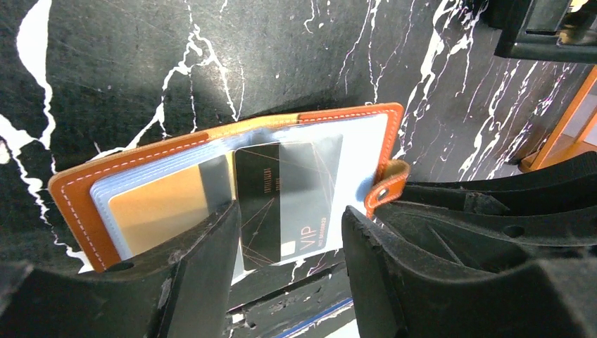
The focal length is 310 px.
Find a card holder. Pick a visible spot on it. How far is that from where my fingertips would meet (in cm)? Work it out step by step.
Where the fingertips would meet: at (288, 208), depth ≈ 14.9 cm
Card holder: at (137, 195), depth ≈ 11.4 cm
Forward = object depth - fingertip depth = 11.4 - 14.9 = -3.5 cm
Right of the fingertips ≈ -5.6 cm
Down from the fingertips ≈ -0.9 cm
Total distance = sqrt(forward^2 + right^2 + down^2) = sqrt((-3.5)^2 + (-5.6)^2 + (-0.9)^2) = 6.7 cm
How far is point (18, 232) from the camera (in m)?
0.11
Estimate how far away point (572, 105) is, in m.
0.37
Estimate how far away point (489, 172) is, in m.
0.39
